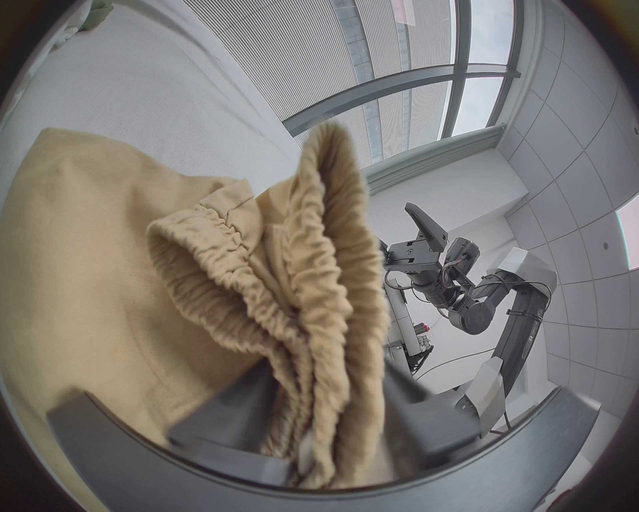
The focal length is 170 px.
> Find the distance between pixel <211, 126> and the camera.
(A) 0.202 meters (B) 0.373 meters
A
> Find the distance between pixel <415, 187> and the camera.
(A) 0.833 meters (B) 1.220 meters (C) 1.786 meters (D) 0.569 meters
C
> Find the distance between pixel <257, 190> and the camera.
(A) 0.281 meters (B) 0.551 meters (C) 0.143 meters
A
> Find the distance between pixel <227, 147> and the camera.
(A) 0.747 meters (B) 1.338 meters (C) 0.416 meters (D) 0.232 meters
D
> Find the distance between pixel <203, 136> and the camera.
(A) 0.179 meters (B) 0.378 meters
A
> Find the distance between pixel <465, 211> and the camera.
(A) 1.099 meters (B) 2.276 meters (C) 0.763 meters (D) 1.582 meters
D
